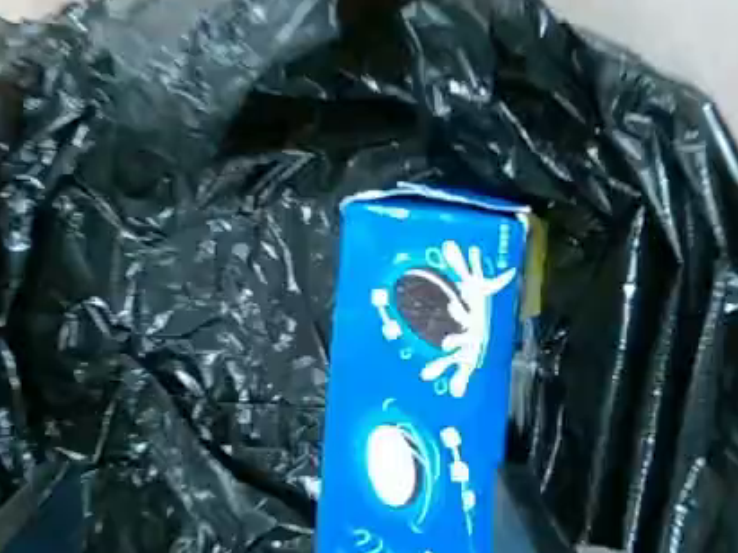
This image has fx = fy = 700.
Distance from the fingertips to the wrinkled black bag at (92,273): 181mm.
